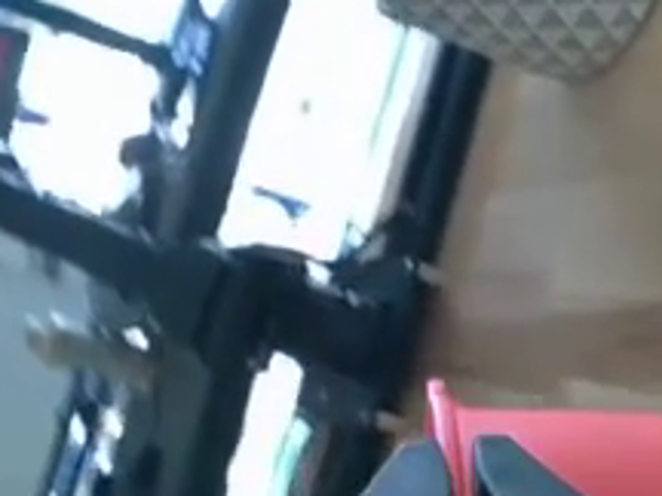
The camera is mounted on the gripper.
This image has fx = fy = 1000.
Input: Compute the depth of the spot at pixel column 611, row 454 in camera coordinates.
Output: 11.9 cm
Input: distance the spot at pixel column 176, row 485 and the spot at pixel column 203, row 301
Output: 44.1 cm
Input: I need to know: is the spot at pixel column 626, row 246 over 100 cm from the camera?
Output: No
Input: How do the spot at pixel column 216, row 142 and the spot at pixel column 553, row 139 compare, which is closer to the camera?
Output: The spot at pixel column 553, row 139
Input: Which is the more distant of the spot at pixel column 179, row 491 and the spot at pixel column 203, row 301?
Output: The spot at pixel column 179, row 491
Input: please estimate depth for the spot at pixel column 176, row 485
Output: 105.1 cm
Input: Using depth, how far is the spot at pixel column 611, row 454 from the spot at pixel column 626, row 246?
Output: 38.3 cm
